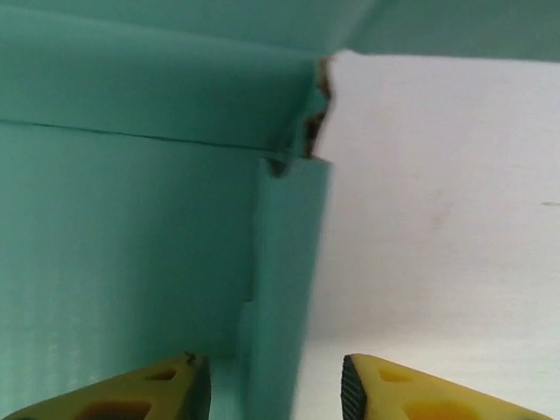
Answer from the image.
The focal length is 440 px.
Say how far the spot at pixel column 20, row 255 is from the spot at pixel column 417, row 288. I need it in mm.

88 mm

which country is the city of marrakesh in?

marrakesh is in morocco.

Kindly provide the distance between the spot at pixel column 326, row 66 and the paper box at column 86, row 238. I need it in mm.

60 mm

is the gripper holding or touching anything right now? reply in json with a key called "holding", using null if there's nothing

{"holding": null}

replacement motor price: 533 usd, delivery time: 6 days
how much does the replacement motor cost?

the replacement motor costs 533 usd.

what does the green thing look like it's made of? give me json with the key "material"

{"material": "cardboard"}

How much distance separates the camera from the spot at pixel column 493, row 20, in mm?

92 mm

nearer the camera? the spot at pixel column 60, row 96 or the spot at pixel column 417, row 288

The spot at pixel column 60, row 96

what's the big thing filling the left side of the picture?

it looks like an open green box, seen from close up.

